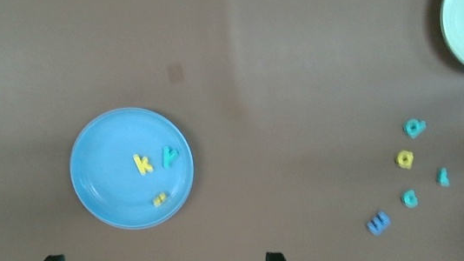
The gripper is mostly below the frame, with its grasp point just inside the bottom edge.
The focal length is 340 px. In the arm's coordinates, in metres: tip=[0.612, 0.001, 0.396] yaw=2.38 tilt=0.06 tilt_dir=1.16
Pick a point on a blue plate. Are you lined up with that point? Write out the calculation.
Blue plate: at (111, 187)
Going straight down, the gripper lands at: (177, 136)
Offset right in the image ~ -0.112 m
Offset up in the image ~ -0.086 m
Image right, in the arm's axes = (cos(yaw), sin(yaw)) = (cos(2.38), sin(2.38)) = (-0.724, 0.690)
Image up, in the arm's axes = (-sin(yaw), cos(yaw)) = (-0.690, -0.724)
Move = offset right * image right + offset up * image up = -0.112 * (-0.724, 0.690) + (-0.086) * (-0.690, -0.724) = (0.140, -0.015) m
Goal = tip + move = (0.612, 0.001) + (0.140, -0.015) = (0.752, -0.014) m
Distance to move = sqrt(0.140**2 + (-0.015)**2) = 0.141 m
Lined up (within 0.02 m)? 0.141 >= 0.02, so no
